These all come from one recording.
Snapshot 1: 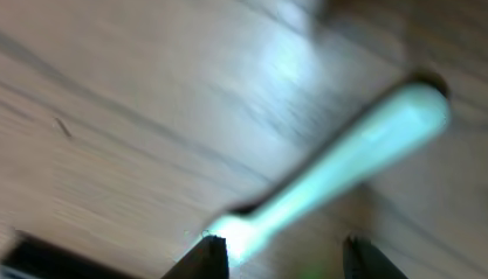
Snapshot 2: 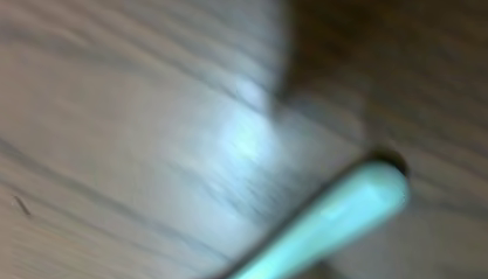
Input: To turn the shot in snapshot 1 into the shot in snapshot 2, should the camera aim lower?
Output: no
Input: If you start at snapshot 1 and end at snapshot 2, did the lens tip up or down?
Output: up
